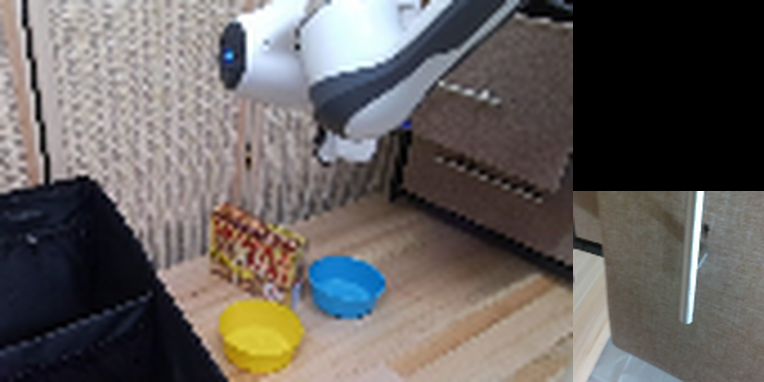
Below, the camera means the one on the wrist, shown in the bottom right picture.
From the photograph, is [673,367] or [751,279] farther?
[673,367]

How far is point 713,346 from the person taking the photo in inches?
7.72

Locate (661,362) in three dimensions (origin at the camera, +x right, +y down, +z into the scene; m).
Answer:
(-0.008, 0.065, 0.232)

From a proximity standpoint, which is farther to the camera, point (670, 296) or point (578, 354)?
point (578, 354)

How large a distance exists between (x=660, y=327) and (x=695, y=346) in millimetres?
38

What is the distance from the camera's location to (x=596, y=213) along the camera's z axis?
0.407 m

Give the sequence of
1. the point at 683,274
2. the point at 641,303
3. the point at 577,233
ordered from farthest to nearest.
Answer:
the point at 577,233 → the point at 641,303 → the point at 683,274

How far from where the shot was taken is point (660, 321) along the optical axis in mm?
210

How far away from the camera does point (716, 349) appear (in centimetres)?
19.6

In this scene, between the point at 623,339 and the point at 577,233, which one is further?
the point at 577,233

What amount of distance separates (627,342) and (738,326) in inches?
5.07

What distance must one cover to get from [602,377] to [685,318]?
1.908 ft

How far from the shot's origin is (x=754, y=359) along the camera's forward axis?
185mm

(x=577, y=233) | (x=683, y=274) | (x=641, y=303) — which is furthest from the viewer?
(x=577, y=233)

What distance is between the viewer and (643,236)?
0.181 m

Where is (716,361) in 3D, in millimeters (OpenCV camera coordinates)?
(47, 55, 201)

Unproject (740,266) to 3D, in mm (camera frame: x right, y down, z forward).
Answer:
(55, -11, 158)

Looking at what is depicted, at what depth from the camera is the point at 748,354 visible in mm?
185

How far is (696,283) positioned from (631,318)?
84 millimetres

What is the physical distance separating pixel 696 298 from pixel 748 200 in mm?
73

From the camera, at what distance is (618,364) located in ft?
2.261

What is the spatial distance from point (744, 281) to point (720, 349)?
0.060 m

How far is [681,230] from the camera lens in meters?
0.165
